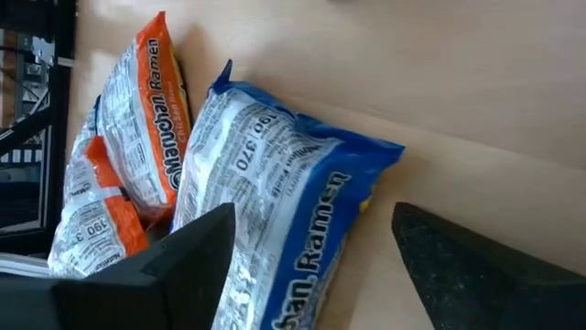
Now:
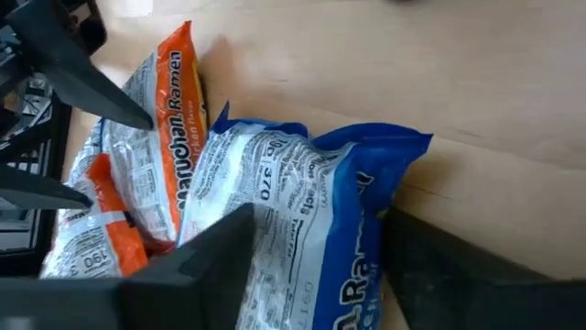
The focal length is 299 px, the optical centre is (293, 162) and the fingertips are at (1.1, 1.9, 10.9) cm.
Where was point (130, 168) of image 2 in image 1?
[122, 145]
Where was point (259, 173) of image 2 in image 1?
[241, 143]
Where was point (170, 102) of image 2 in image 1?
[151, 83]
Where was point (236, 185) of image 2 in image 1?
[222, 149]
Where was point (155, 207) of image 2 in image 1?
[146, 176]
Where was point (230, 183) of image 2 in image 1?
[219, 146]
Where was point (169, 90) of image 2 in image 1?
[150, 72]
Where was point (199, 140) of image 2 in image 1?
[180, 115]
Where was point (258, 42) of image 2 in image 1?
[226, 30]
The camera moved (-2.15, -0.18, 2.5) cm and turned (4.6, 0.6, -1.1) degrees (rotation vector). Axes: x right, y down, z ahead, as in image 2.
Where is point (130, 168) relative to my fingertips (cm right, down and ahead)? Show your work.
Match in image 1: (122, 145)
Lens distortion: small
Corrected for the turn = (122, 145) rotated by (-4.6, -0.6, 1.1) degrees = (118, 166)
Disparity in x = 118 − 130 = -12 px
Pixels from centre = 118 − 293 = -175 px
Depth = (focal length × move right − pixels from centre × move ahead) / disparity = (299 × (-2.15) − (-175) × 2.5) / (-12) = (-642.85 − (-437.5)) / (-12) = -205.35 / (-12) = 17.1 cm
Right of the camera = (x − centre x) × depth / focal length = (130 − 293) × 17.1 / 299 = -9.3 cm
Down from the camera = (y − centre y) × depth / focal length = (168 − 162) × 17.1 / 299 = 0.3 cm
From the fingertips = (right, down, depth) − fingertips = (-9.3, 0.3, 17.1) − (1.1, 1.9, 10.9) = (-10.4, -1.6, 6.2) cm
Between the fingers? no
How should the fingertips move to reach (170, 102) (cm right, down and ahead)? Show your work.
Match in image 1: (151, 83)
Lens distortion: small
Corrected for the turn = (151, 83) rotated by (-4.6, -0.6, 1.1) degrees = (151, 105)
Disparity in x = 151 − 170 = -19 px
Pixels from centre = 151 − 293 = -142 px
Depth = (focal length × move right − pixels from centre × move ahead) / disparity = (299 × (-2.15) − (-142) × 2.5) / (-19) = (-642.85 − (-355)) / (-19) = -287.85 / (-19) = 15.2 cm
Right of the camera = (x − centre x) × depth / focal length = (170 − 293) × 15.2 / 299 = -6.3 cm
Down from the camera = (y − centre y) × depth / focal length = (102 − 162) × 15.2 / 299 = -3.1 cm
From the fingertips = (right, down, depth) − fingertips = (-6.3, -3.1, 15.2) − (1.1, 1.9, 10.9) = (-7.4, -5.0, 4.3) cm
Between the fingers? no
